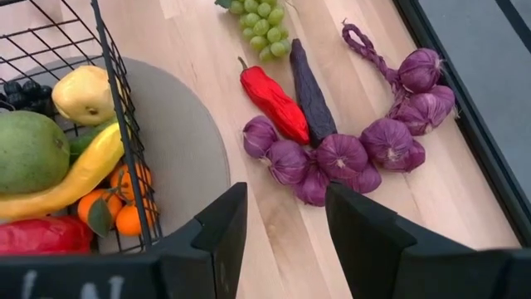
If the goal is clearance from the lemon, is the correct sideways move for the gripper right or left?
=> right
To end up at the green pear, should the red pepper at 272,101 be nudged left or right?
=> left
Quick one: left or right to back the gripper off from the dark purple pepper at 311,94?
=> left
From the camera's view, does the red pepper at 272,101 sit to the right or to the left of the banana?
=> right
